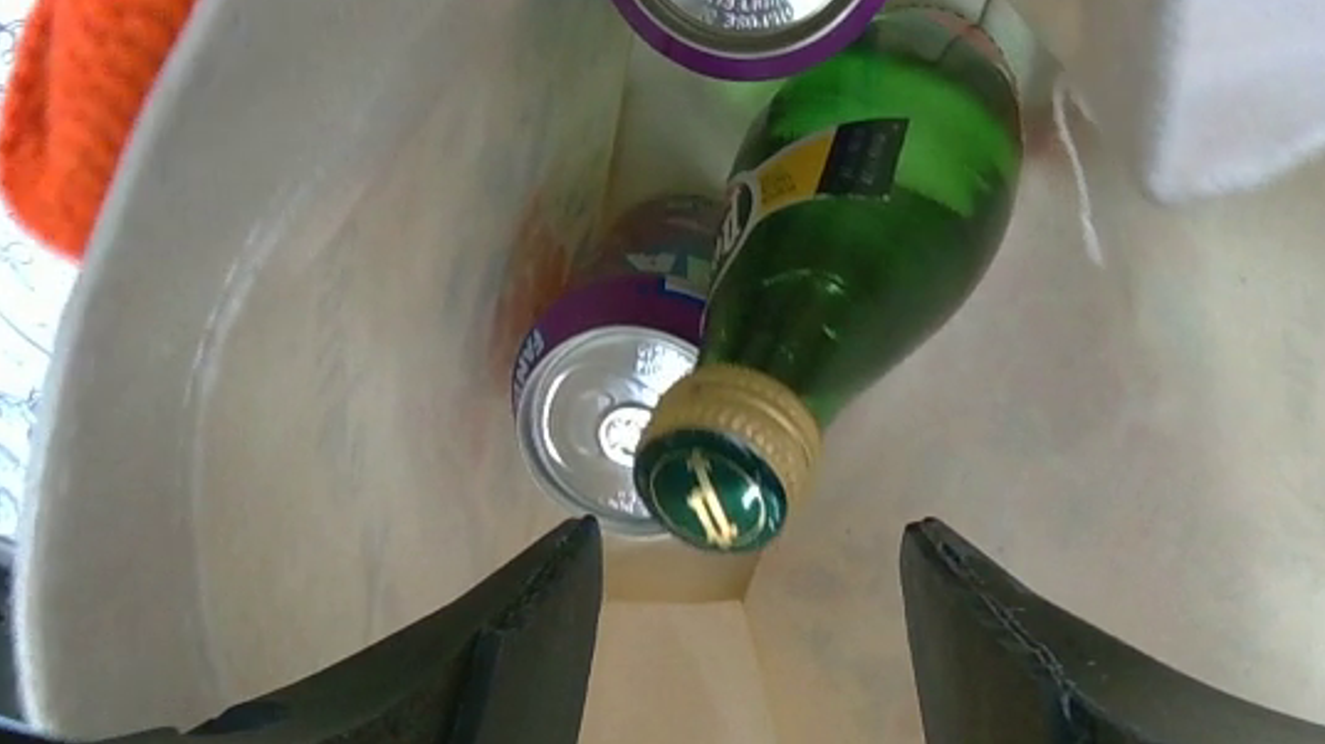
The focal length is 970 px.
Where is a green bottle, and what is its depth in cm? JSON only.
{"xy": [871, 189], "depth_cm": 19.5}
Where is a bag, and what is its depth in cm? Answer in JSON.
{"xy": [283, 520], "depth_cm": 13.3}
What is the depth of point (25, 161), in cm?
6.4
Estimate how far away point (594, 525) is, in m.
0.147
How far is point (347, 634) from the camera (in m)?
0.161
